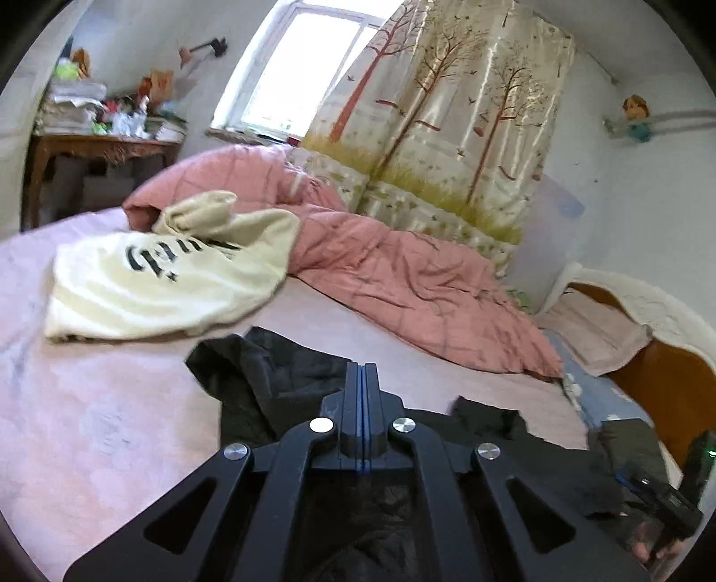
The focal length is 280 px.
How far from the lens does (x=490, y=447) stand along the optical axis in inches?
2.59

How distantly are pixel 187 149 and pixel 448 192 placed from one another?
4.615 ft

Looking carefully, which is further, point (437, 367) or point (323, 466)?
point (437, 367)

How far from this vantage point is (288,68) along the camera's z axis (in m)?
1.159

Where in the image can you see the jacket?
(268, 376)

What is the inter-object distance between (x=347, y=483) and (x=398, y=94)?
1.286 m

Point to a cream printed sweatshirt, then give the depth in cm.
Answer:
(170, 278), 34.4 cm

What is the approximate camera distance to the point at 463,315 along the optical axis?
2.187 feet

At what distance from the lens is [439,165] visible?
42.20 inches

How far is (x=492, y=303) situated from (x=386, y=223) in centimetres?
63.7

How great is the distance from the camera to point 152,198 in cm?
45.7

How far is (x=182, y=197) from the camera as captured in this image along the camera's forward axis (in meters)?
0.489

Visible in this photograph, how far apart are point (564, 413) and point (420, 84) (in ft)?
4.847

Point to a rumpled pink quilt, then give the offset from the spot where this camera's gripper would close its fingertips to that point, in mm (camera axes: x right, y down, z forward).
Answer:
(402, 278), offset (128, -90, 605)

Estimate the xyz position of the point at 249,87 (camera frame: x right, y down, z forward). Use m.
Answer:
(-0.633, -1.253, 1.180)

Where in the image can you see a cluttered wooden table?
[98, 148]

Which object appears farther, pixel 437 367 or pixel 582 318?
pixel 582 318

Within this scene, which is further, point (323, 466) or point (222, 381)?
point (222, 381)

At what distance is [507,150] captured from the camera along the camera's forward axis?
107.0 cm

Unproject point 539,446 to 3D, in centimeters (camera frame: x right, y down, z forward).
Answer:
(33.9, 27.3, 36.9)

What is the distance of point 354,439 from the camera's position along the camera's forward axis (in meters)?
0.077
